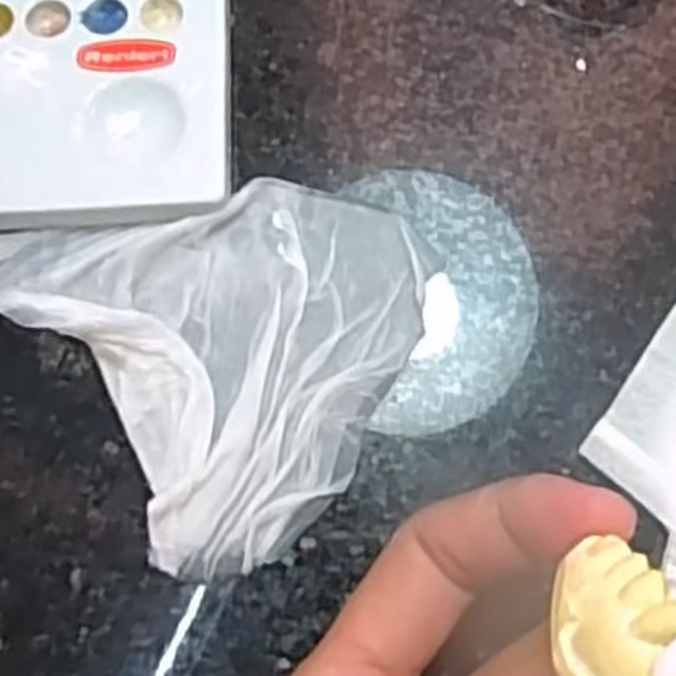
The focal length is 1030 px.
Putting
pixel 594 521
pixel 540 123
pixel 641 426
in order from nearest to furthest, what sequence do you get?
pixel 594 521 < pixel 641 426 < pixel 540 123

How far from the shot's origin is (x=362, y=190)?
0.247m

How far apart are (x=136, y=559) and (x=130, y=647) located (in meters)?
0.017

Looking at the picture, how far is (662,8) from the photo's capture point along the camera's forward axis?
0.842 ft

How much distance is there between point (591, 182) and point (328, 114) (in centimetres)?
6.7

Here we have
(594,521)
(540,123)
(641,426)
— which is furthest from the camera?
(540,123)

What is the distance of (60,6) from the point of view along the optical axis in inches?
9.84

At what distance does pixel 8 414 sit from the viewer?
237mm

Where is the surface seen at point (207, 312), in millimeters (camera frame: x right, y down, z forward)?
(-29, -6, 240)

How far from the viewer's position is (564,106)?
25.0 cm

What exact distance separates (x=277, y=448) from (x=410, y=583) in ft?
0.157

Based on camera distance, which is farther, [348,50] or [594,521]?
[348,50]

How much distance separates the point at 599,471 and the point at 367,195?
0.082 m

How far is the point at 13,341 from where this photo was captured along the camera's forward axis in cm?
23.9

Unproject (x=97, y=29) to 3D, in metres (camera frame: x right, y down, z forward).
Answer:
(-0.058, -0.075, 0.248)

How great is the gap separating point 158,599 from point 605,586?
0.333 ft

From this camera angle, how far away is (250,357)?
237 mm

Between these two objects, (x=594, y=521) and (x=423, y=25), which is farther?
(x=423, y=25)

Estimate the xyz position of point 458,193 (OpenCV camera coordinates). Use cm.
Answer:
(2.9, -3.5, 24.6)

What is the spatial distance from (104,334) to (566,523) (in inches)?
4.29

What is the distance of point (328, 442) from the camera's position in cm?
23.2

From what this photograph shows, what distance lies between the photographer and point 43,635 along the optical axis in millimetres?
225
